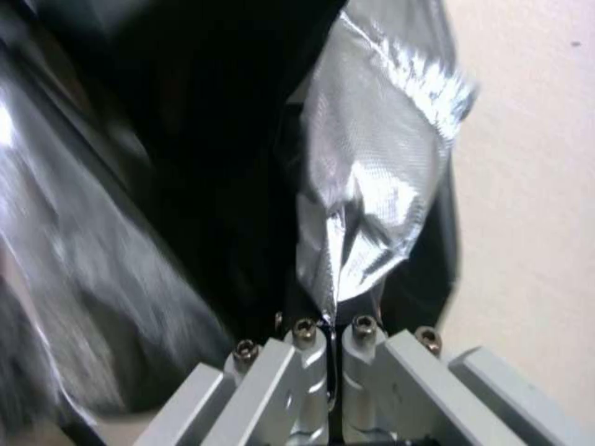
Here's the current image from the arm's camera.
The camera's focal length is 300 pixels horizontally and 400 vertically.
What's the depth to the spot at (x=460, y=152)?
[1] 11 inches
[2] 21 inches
[1]
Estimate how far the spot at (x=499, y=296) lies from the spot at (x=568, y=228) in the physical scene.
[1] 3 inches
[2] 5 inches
[1]
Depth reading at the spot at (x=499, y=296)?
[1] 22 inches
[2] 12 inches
[2]
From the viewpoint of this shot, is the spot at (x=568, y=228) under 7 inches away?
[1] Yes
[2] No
[2]
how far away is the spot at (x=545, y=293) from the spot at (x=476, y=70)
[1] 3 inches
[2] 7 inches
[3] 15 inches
[2]
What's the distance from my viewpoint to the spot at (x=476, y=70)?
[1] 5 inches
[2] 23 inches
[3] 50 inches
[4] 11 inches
[4]
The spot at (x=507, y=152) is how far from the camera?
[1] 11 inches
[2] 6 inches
[1]
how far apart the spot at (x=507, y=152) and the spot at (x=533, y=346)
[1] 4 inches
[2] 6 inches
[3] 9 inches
[2]
